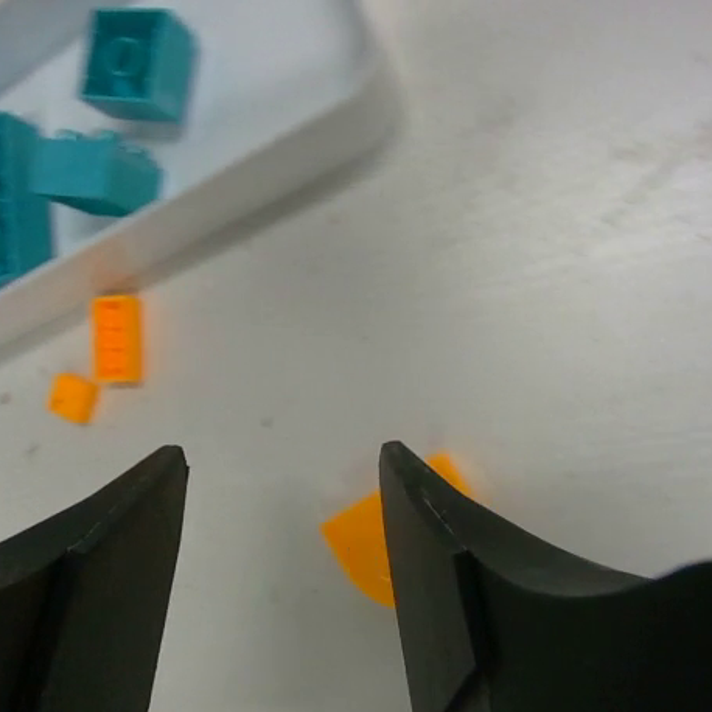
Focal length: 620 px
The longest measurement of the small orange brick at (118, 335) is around 3.3 centimeters.
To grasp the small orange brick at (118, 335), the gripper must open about 1.8 centimeters.
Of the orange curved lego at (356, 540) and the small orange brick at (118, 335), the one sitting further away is the small orange brick.
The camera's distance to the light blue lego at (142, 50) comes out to 20.7 centimeters.
